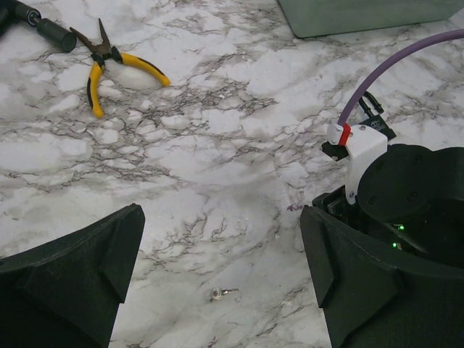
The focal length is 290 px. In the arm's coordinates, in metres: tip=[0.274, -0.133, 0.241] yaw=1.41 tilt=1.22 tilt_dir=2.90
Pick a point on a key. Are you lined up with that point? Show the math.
Key: at (222, 293)
Spot straight below the gripper: (188, 250)
Error right in the image ≈ 0.045 m
Error up in the image ≈ -0.051 m
Image right, in the arm's axes = (cos(yaw), sin(yaw)) = (cos(1.41), sin(1.41)) = (0.160, 0.987)
Image up, in the arm's axes = (-sin(yaw), cos(yaw)) = (-0.987, 0.160)
Move = error right * image right + error up * image up = 0.045 * (0.160, 0.987) + (-0.051) * (-0.987, 0.160) = (0.058, 0.036) m
Goal = tip + move = (0.274, -0.133) + (0.058, 0.036) = (0.332, -0.097) m
Length of the move = sqrt(0.058^2 + 0.036^2) = 0.068 m
Lined up (within 0.02 m)? 0.068 >= 0.02, so no
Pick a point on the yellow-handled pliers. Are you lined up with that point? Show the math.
Yellow-handled pliers: at (95, 77)
Spot straight below the gripper: (188, 250)
Error right in the image ≈ -0.140 m
Error up in the image ≈ 0.221 m
Image right, in the arm's axes = (cos(yaw), sin(yaw)) = (cos(1.41), sin(1.41)) = (0.160, 0.987)
Image up, in the arm's axes = (-sin(yaw), cos(yaw)) = (-0.987, 0.160)
Move = error right * image right + error up * image up = -0.140 * (0.160, 0.987) + 0.221 * (-0.987, 0.160) = (-0.241, -0.103) m
Goal = tip + move = (0.274, -0.133) + (-0.241, -0.103) = (0.033, -0.236) m
Length of the move = sqrt((-0.241)^2 + (-0.103)^2) = 0.262 m
Lined up (within 0.02 m)? 0.262 >= 0.02, so no
